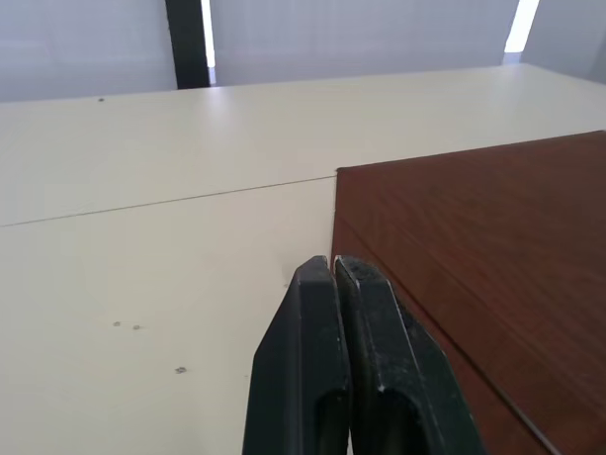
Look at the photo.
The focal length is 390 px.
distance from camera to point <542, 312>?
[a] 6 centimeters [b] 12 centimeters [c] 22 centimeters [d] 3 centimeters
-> [b] 12 centimeters
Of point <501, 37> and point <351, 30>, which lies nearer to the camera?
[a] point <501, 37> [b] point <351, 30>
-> [b] point <351, 30>
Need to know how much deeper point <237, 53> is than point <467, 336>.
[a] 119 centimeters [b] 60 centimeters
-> [b] 60 centimeters
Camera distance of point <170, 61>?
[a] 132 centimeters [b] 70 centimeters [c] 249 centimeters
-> [b] 70 centimeters
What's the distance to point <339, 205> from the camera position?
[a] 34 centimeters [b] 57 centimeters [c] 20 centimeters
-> [c] 20 centimeters
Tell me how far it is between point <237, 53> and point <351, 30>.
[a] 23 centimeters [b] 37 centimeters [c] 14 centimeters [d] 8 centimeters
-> [a] 23 centimeters
